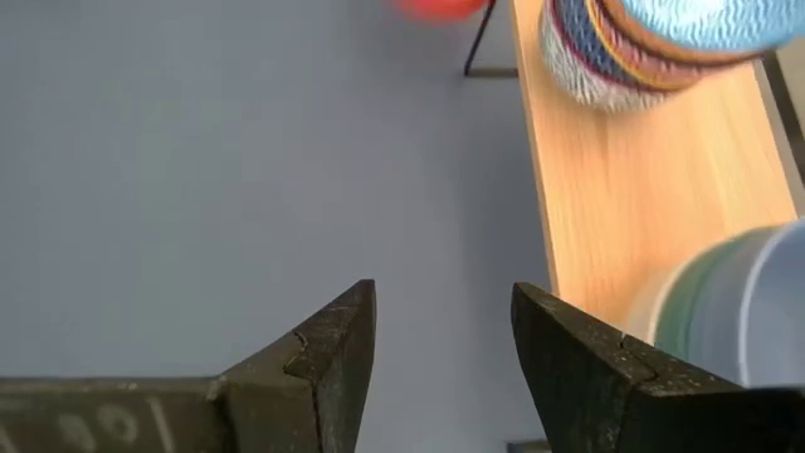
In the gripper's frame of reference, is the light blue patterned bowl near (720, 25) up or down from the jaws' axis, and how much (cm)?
8.1 cm up
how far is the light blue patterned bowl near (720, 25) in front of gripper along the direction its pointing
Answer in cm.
around 13.3 cm
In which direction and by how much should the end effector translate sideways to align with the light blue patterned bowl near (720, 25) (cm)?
15.0 cm to the right
